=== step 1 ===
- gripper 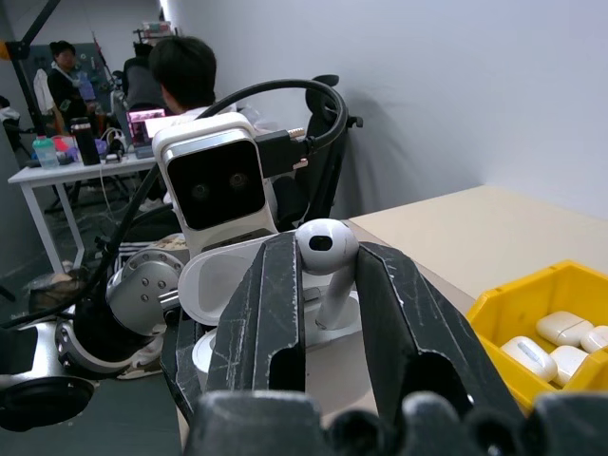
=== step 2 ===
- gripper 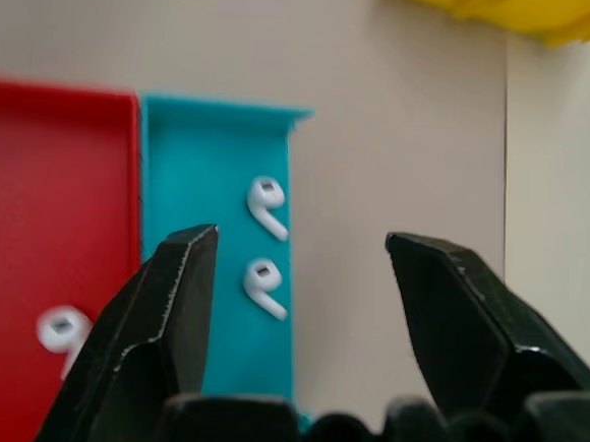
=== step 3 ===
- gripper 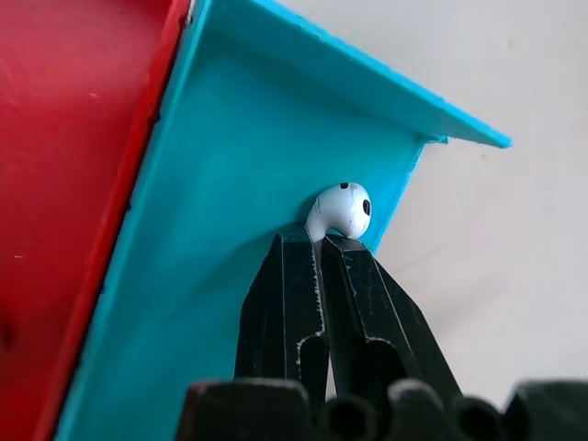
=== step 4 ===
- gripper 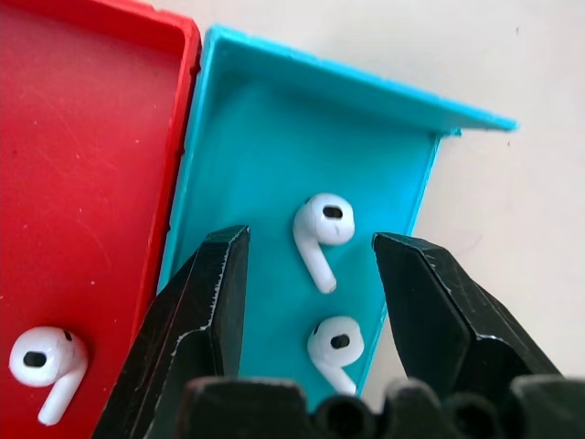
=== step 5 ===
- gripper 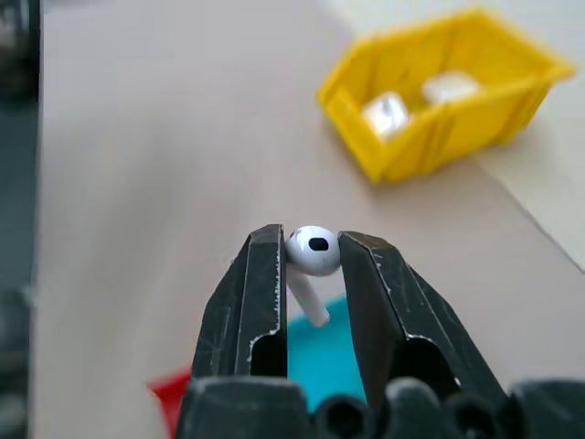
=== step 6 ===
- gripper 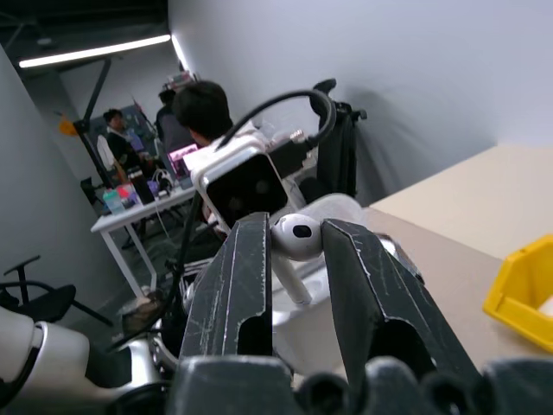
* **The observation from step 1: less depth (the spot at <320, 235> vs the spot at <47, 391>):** spot at <320, 235>
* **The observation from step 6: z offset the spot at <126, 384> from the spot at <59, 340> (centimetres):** 3.9
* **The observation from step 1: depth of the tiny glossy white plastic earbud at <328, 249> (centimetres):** 9.4
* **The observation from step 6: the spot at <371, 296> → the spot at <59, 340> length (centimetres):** 26.9
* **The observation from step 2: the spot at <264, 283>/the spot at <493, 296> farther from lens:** spot at <264, 283>
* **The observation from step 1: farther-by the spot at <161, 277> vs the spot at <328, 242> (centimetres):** 15.4
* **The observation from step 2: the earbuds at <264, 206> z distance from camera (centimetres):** 15.5
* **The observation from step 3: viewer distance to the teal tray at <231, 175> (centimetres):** 9.4
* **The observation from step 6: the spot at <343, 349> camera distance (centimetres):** 7.9
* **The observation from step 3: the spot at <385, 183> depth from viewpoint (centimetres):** 11.7
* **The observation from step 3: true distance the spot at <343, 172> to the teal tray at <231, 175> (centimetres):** 3.4
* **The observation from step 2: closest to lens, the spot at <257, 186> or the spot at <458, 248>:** spot at <458, 248>
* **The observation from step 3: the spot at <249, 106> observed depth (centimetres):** 8.9
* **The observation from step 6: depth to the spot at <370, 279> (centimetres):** 6.7
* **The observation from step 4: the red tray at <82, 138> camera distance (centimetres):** 10.2
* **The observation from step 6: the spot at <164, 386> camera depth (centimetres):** 30.0
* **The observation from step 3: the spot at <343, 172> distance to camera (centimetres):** 10.9
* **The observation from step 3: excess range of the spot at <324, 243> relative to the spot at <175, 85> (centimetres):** 2.4
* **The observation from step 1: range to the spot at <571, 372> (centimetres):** 32.7
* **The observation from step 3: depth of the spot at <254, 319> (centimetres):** 6.4
